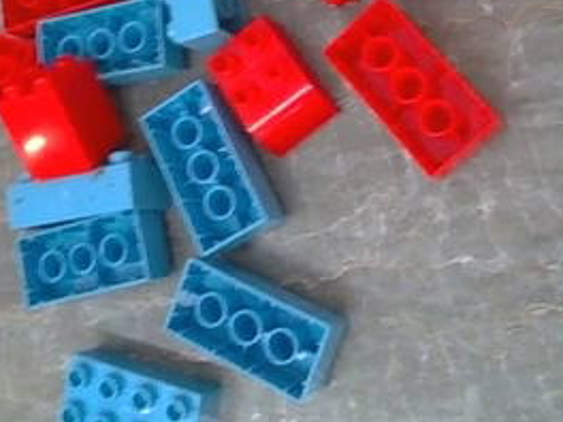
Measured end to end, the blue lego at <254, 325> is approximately 6.7 cm.
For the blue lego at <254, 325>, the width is 3.5 cm.
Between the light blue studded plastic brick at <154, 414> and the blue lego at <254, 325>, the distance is 5.6 cm.
